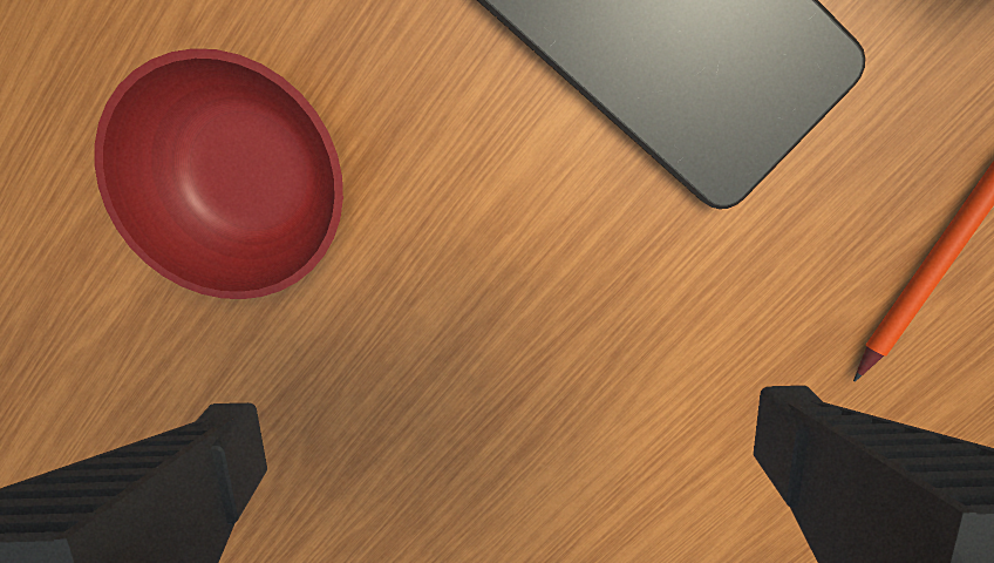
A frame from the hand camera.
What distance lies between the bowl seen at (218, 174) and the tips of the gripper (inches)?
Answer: approx. 6.5 inches
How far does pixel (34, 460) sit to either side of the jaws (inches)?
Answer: 8.6 inches left
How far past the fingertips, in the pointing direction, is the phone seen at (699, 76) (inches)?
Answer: approx. 4.3 inches
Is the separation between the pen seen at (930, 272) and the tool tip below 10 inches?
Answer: yes
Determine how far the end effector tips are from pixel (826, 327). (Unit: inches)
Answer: approx. 7.0 inches
